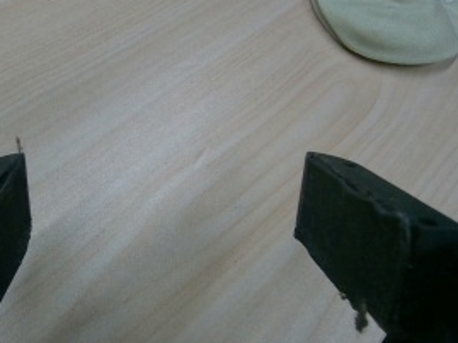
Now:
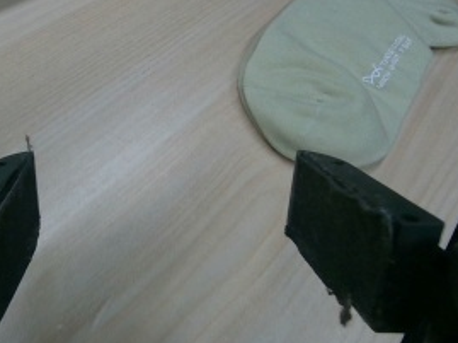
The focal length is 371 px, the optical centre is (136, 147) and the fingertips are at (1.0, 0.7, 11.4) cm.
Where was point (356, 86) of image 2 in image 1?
out of view
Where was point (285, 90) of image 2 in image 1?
out of view
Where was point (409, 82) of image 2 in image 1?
out of view
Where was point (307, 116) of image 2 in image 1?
[380, 16]
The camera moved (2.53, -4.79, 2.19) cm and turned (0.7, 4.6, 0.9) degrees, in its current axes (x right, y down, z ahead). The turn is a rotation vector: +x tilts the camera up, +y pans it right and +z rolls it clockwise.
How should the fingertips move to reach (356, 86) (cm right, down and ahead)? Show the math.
In image 1: out of view, so can't triangulate
Estimated depth ≈ 18.4 cm
Right of the camera = (x - centre x) · depth / focal length = (356 - 136) · 18.4 / 371 = 10.9 cm
Down from the camera = (y - centre y) · depth / focal length = (86 - 147) · 18.4 / 371 = -3.0 cm
Offset = (right, down, depth) - fingertips = (10.9, -3.0, 18.4) - (1.0, 0.7, 11.4) = (9.9, -3.7, 7.0) cm
Between the fingers? no
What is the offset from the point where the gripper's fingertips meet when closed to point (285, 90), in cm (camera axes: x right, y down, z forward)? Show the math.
In image 1: out of view, so can't triangulate
Estimated depth ≈ 17.6 cm
Right of the camera = (x - centre x) · depth / focal length = (285 - 136) · 17.6 / 371 = 7.1 cm
Down from the camera = (y - centre y) · depth / focal length = (90 - 147) · 17.6 / 371 = -2.7 cm
Offset = (right, down, depth) - fingertips = (7.1, -2.7, 17.6) - (1.0, 0.7, 11.4) = (6.1, -3.4, 6.2) cm
Between the fingers? no
